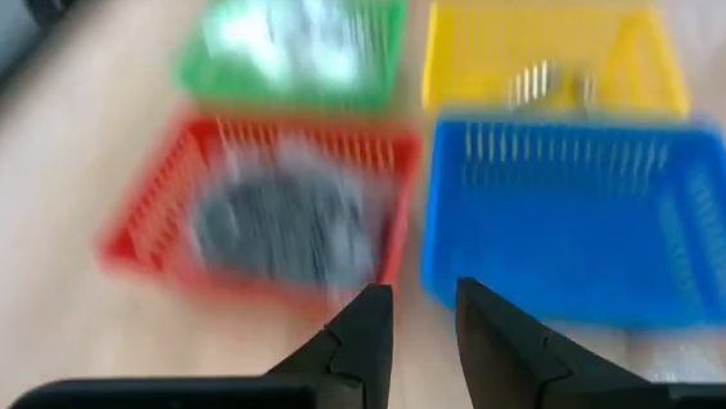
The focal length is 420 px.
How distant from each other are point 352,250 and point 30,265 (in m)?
0.224

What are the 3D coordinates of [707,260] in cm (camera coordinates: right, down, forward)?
(17.6, 2.8, 20.1)

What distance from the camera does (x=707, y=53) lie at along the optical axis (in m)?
0.324

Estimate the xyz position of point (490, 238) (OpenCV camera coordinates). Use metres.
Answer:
(0.079, 0.021, 0.252)

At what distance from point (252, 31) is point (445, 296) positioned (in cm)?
22.1

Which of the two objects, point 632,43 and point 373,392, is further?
point 632,43

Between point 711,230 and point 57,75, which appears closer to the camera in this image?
point 711,230

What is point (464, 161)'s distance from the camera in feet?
0.866

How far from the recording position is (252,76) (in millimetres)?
289

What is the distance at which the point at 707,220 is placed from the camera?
0.207 meters

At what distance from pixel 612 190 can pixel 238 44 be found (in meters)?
0.265

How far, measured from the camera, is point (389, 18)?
1.019 ft

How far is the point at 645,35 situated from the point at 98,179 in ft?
1.311

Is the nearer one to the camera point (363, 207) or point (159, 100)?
point (363, 207)

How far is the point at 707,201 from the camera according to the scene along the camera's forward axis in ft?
0.689

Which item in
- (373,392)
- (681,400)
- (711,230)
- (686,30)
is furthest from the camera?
(686,30)

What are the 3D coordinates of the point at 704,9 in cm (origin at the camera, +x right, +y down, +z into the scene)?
(30.1, -17.2, 35.4)

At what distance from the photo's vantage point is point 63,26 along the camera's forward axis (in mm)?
431

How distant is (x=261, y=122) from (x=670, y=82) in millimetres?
245

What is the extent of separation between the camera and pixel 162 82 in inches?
14.71

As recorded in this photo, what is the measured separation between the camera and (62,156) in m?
0.337

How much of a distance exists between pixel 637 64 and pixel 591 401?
0.300 meters

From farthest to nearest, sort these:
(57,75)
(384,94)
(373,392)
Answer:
(57,75)
(384,94)
(373,392)
